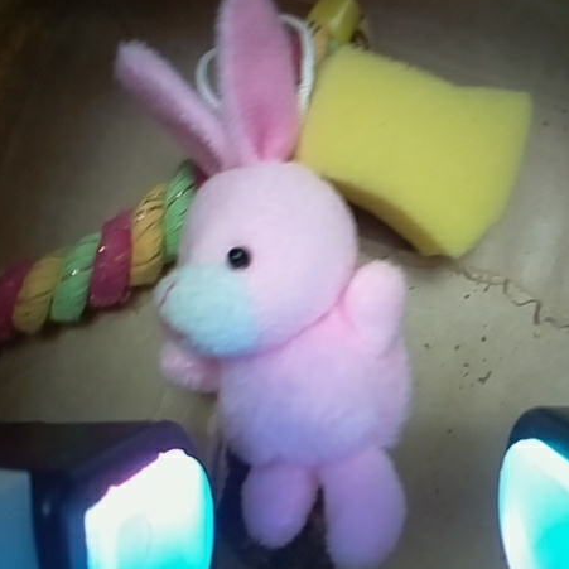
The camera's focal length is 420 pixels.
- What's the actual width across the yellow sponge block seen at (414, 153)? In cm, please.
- 3.4 centimetres.
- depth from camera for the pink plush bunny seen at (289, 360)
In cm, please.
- 7.9 centimetres.
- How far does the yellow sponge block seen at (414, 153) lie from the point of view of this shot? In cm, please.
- 8.9 centimetres.
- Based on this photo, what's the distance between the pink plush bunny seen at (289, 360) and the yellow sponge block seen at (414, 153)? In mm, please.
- 51 millimetres.
